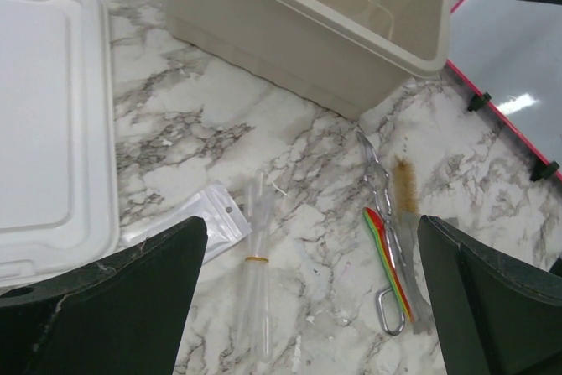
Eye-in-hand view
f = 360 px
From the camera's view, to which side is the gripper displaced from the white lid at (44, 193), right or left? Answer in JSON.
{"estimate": "right"}
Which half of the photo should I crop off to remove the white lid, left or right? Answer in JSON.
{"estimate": "left"}
